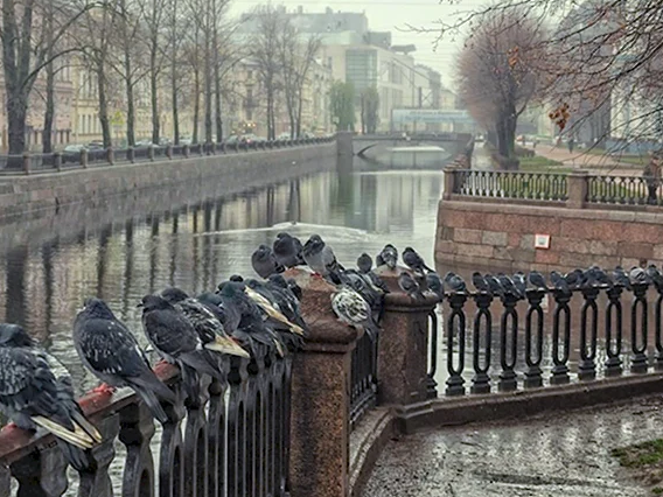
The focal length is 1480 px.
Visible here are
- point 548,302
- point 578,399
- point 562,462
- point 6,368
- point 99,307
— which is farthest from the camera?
point 548,302

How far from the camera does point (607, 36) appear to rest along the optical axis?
8775mm

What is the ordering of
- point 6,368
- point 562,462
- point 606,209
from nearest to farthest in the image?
point 6,368 → point 562,462 → point 606,209

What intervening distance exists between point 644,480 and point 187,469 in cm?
442

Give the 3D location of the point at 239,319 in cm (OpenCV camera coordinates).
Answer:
(-29, 23, 472)

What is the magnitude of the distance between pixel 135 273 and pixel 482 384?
20302mm

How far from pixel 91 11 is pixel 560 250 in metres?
28.4

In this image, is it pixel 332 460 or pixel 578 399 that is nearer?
pixel 332 460

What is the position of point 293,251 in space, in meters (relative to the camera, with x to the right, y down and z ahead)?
(-0.18, 0.01, 7.13)

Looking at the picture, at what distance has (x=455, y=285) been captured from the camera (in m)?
11.2

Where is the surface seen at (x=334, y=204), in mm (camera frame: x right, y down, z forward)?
(114, -1777, 60163)

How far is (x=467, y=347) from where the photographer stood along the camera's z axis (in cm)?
1921

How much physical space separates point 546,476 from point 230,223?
126 ft

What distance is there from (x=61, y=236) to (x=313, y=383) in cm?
3288

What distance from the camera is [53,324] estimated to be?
21.9 m

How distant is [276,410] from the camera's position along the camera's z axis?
534 centimetres

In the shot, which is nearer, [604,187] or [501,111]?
[604,187]

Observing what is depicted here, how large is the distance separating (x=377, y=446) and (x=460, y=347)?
2129 millimetres

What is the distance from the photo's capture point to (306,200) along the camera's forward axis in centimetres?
6315

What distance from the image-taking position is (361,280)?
8109 millimetres

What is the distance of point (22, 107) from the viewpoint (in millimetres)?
45682

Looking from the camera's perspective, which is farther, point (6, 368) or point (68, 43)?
point (68, 43)

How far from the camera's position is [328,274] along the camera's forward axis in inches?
303
